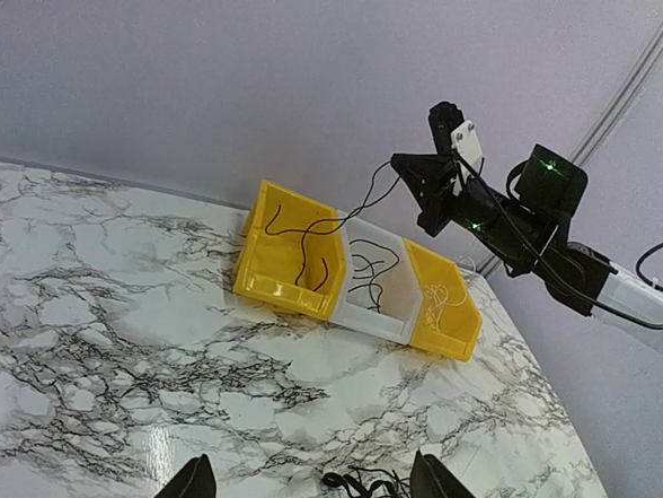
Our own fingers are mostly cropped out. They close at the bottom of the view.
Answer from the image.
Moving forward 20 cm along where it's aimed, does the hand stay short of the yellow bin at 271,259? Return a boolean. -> true
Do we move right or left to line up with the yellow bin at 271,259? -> left
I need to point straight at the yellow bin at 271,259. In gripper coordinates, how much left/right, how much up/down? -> left: 5.6 cm / down: 10.9 cm
